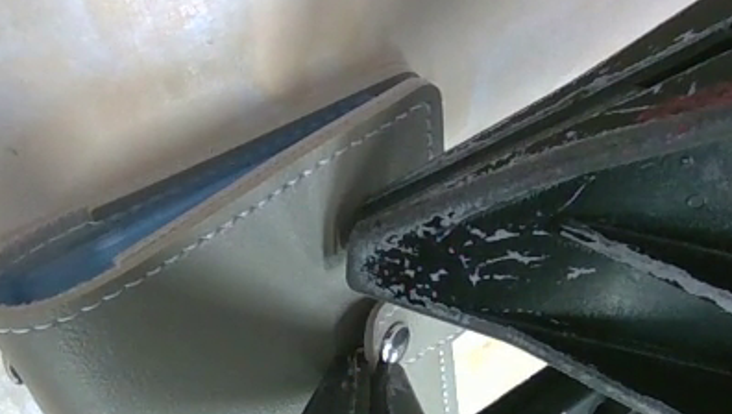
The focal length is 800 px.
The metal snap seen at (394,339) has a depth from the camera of 15.6 cm.
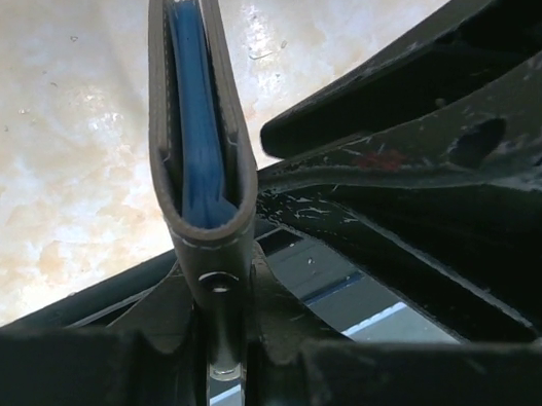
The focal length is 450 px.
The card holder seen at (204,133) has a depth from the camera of 7.8 cm.
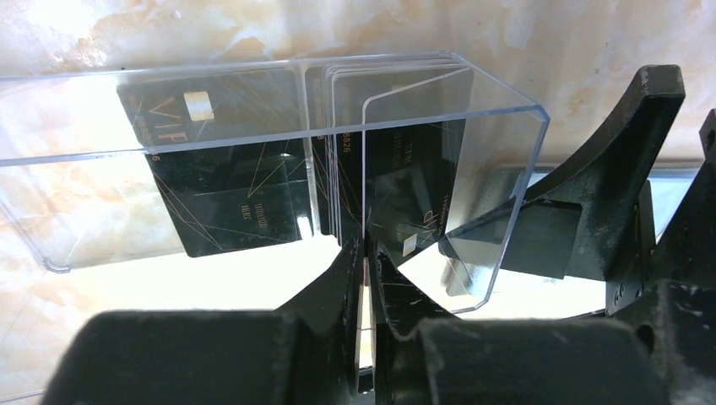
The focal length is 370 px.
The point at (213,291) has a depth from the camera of 20.5 cm.
